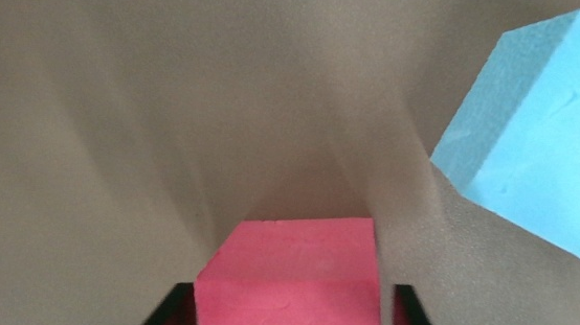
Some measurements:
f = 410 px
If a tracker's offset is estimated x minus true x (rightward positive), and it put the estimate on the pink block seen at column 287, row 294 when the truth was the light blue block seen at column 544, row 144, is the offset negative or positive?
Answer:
negative
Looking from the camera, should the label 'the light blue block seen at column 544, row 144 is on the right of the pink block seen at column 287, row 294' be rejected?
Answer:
no
